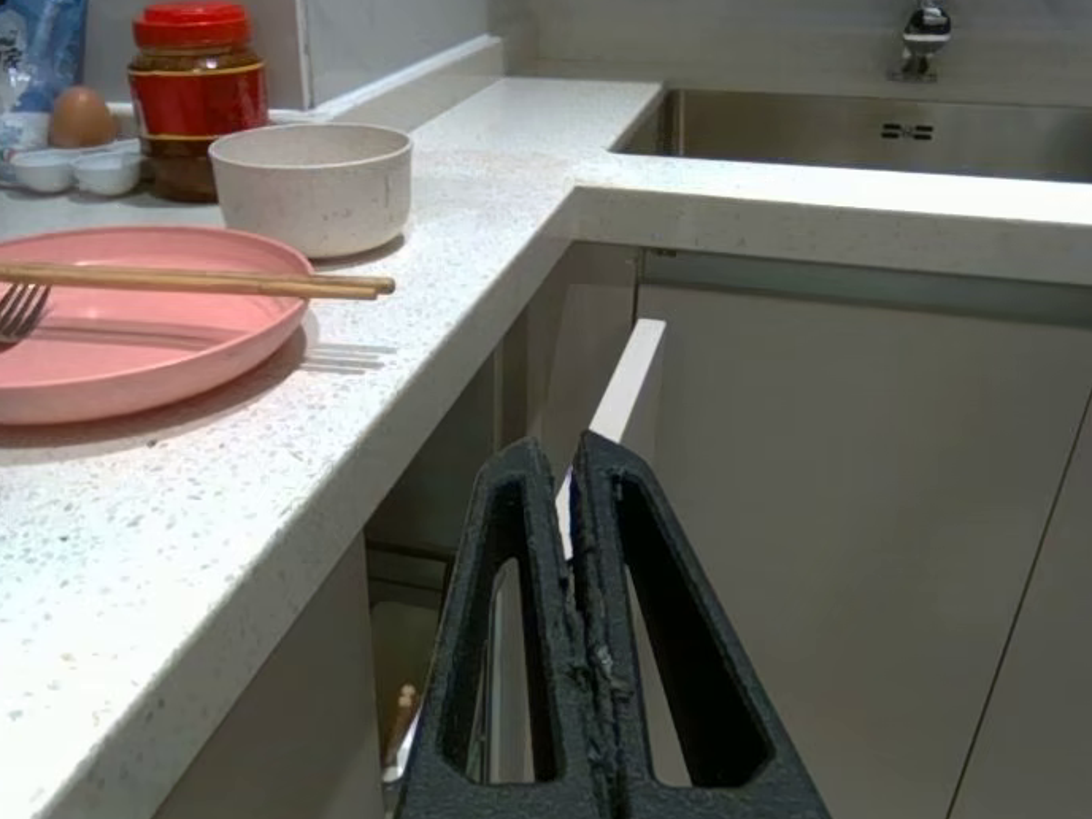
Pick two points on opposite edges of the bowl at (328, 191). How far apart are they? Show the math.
True size ≈ 10.6 cm
Endpoints: (218, 191), (410, 191)
Apparent size = 410 - 218 = 192 px
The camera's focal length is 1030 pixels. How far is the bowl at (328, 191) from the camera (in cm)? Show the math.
Depth = focal length × true size / apparent size = 1030 × 10.6 / 192 = 56.9 cm
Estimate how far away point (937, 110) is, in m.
1.064
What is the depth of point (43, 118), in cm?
73.2
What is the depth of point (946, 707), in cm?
87.1
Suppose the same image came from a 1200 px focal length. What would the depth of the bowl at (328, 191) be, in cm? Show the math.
Depth = focal length × true size / apparent size = 1200 × 10.6 / 192 = 66.2 cm
